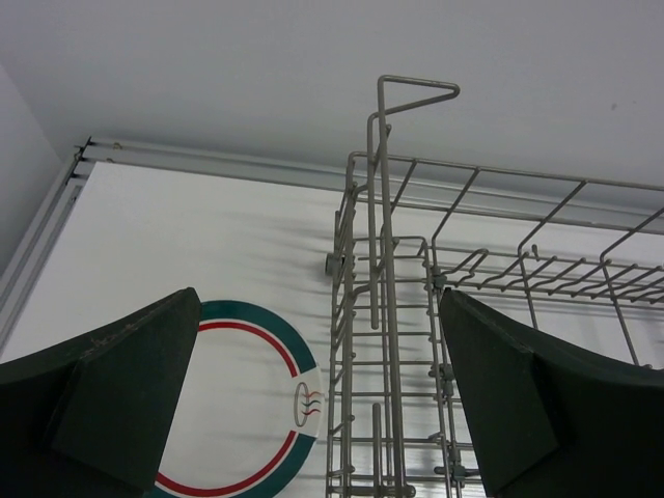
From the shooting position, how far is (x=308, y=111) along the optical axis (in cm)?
52.4

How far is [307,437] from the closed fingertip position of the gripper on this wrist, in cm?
28.3

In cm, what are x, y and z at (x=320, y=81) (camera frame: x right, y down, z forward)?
(-1.9, -20.2, 48.7)

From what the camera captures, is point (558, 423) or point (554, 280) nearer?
point (558, 423)

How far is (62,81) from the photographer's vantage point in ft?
1.630

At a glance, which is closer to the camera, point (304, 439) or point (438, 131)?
point (304, 439)

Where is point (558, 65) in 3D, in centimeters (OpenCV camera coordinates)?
(25.4, -20.9, 45.9)

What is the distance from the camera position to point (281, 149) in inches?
22.68

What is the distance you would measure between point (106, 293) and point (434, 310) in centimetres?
36.2

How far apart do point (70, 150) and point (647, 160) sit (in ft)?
2.704

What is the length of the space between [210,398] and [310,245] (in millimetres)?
206

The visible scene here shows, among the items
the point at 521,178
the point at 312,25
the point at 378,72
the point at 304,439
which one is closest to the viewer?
the point at 304,439

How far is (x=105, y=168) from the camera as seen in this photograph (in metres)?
0.523

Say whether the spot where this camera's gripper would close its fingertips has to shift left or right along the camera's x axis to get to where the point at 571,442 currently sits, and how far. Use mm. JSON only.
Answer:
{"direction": "right", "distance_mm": 47}

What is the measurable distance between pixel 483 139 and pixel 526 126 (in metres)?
0.054

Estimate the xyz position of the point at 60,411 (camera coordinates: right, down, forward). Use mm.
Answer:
(-51, 30, 75)

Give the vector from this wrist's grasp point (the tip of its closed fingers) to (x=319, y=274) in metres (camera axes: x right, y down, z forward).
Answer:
(-0.013, 0.011, 0.331)

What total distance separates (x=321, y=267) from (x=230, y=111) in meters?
0.237

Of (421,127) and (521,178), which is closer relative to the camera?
(421,127)

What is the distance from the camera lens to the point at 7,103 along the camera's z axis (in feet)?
1.615

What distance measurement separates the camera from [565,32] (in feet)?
1.408

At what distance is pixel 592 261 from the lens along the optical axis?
0.543 m

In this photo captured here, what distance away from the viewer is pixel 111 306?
0.427 m

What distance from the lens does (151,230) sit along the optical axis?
0.482 m

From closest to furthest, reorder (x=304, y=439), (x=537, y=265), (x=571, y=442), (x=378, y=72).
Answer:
(x=571, y=442) → (x=304, y=439) → (x=378, y=72) → (x=537, y=265)

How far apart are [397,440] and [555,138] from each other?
1.649ft

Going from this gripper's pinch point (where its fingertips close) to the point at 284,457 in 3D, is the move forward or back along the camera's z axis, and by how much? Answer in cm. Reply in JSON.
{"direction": "forward", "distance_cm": 22.2}
